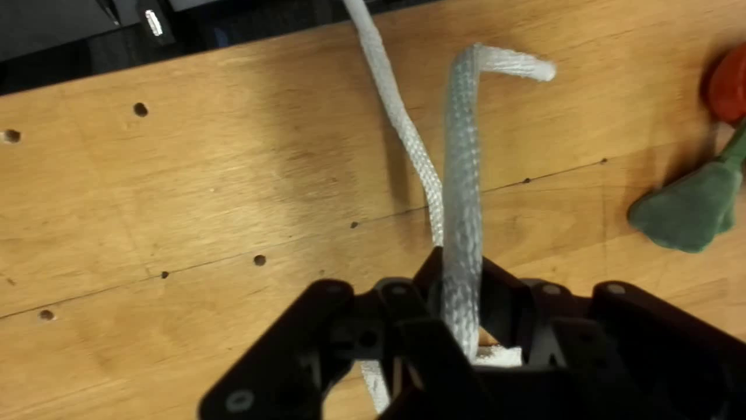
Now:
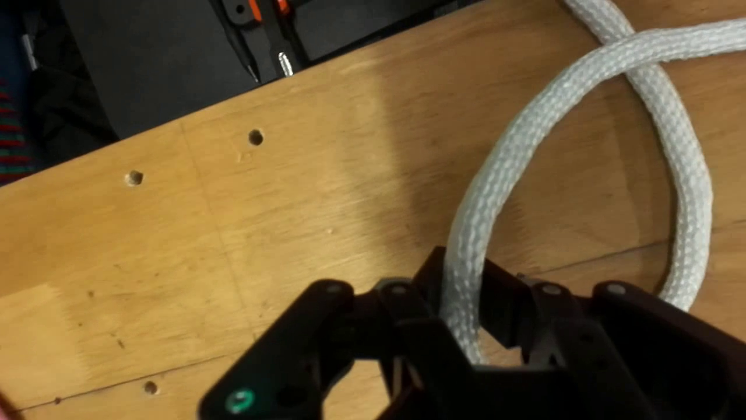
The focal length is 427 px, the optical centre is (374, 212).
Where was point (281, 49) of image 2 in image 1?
[148, 6]
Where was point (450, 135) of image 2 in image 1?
[308, 123]
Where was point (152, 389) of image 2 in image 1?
[49, 316]
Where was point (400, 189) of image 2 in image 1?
[269, 161]
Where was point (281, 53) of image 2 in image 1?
[148, 11]
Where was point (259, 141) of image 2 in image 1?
[143, 113]
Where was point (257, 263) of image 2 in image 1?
[147, 214]
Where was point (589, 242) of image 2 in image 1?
[398, 202]
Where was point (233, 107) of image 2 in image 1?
[116, 80]
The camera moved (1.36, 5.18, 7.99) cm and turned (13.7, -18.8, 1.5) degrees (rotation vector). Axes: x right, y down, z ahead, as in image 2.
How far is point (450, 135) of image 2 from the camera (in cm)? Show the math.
Match in image 1: (308, 123)
Lens distortion: small
Without the rotation = (308, 123) rotated by (-13.7, 18.8, -1.5) degrees = (449, 227)
Shift in y = 227 - 135 = 92 px
Pixels from centre = 227 - 212 = 15 px
Depth = (focal length * move down - pixels from centre * move ahead) / shift = (427 * 5.18 - 15 * 7.99) / 92 = (2211.86 - 119.85) / 92 = 2092.01 / 92 = 22.7 cm
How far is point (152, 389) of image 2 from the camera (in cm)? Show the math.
Match in image 1: (49, 316)
Lens distortion: small
Without the rotation = (49, 316) rotated by (-13.7, 18.8, -1.5) degrees = (218, 411)
Shift in x = 218 - 152 = 66 px
Pixels from centre = 218 - 374 = -156 px
Depth = (focal length * move right - pixels from centre * move ahead) / shift = (427 * 1.36 - (-156) * 7.99) / 66 = (580.72 - (-1246.44)) / 66 = 1827.16 / 66 = 27.7 cm
